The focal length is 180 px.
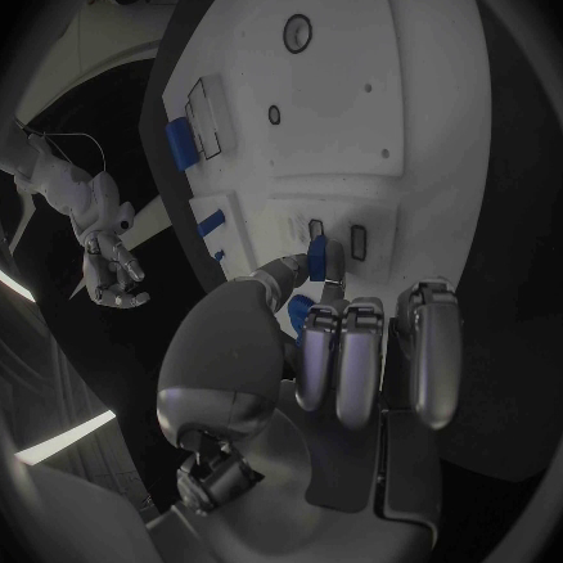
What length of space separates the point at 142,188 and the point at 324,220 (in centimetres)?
163.2

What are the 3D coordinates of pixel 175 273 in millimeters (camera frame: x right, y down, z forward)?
(-928, -60, 1374)

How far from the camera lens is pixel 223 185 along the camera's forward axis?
0.22 meters

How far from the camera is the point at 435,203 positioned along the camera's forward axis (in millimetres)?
74

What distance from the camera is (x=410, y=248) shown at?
9.9cm

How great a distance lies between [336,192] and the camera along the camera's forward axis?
12.0 cm

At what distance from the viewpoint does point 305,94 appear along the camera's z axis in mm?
86

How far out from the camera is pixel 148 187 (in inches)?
45.03

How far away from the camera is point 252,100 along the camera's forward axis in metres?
0.12

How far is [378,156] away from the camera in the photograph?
8.0cm

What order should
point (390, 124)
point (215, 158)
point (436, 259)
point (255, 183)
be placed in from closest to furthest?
point (390, 124) → point (436, 259) → point (255, 183) → point (215, 158)

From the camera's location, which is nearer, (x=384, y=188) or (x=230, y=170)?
(x=384, y=188)

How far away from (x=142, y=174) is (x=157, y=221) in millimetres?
358

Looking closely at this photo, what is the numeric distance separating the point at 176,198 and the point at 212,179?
26.6 cm

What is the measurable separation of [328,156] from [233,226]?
0.16m

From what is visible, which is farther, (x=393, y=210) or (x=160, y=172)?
(x=160, y=172)

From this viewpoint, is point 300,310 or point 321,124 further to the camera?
point 300,310

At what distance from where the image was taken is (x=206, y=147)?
16.6 cm

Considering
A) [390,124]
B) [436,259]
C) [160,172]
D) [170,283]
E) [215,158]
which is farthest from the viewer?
[170,283]

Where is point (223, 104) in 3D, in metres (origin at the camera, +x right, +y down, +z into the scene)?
(-0.060, -0.142, 0.137)

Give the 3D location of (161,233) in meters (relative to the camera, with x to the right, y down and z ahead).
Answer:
(-1.042, -0.334, 1.294)

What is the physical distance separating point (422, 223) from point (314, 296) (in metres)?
0.14

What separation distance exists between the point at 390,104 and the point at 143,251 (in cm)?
161.2
